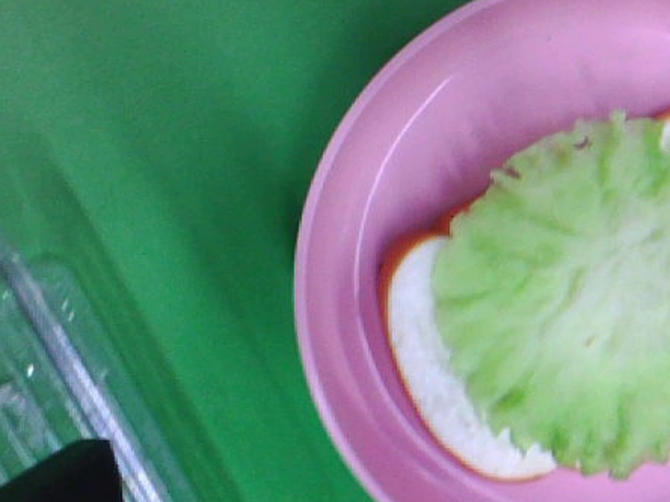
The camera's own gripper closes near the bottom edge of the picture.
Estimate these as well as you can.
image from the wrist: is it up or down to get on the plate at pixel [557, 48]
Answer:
To line up on the plate, the camera view shows the gripper should go up.
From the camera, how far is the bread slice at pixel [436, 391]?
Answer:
The distance from the camera to the bread slice at pixel [436, 391] comes out to 9.6 inches.
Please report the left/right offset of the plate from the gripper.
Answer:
Centering the tool tip on the plate calls for a sideways translation of 1.8 inches right.
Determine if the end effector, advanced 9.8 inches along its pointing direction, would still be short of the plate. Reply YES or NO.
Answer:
NO.
